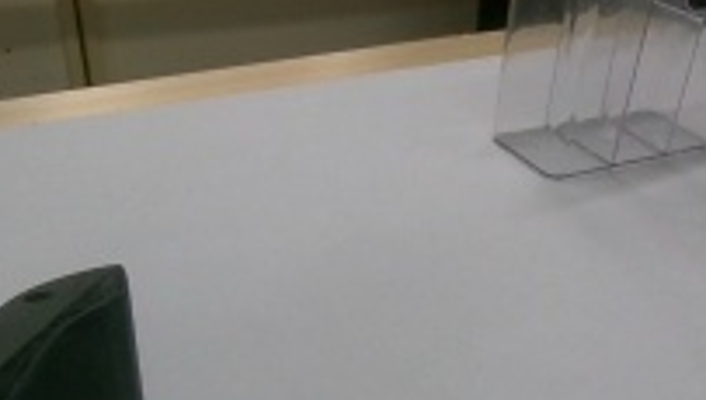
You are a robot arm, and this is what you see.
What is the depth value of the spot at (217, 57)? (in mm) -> Looks like 1604mm.
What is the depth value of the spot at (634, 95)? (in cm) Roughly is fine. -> 38cm from the camera.
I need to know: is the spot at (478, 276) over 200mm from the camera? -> Yes
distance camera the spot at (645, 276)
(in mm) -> The spot at (645, 276) sits about 314mm away.
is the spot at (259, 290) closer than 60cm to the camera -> Yes
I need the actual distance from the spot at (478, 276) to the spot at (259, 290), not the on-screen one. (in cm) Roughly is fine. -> Close to 9cm.
